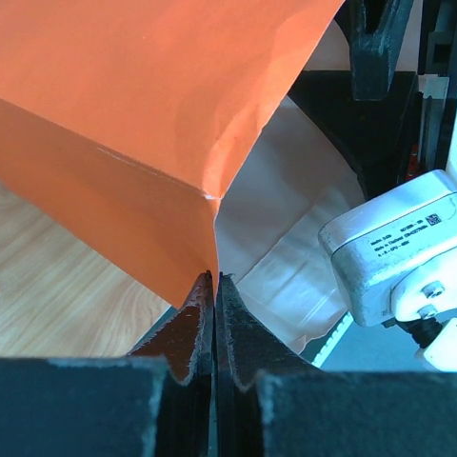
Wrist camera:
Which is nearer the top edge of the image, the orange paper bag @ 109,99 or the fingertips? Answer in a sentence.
The orange paper bag @ 109,99 is closer to the top edge than the fingertips.

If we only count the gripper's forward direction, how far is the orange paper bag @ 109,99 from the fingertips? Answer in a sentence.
Moving straight along its axis, the tool tip reaches the level of the orange paper bag @ 109,99 after 0.03 m.

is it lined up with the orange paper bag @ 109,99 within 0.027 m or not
no

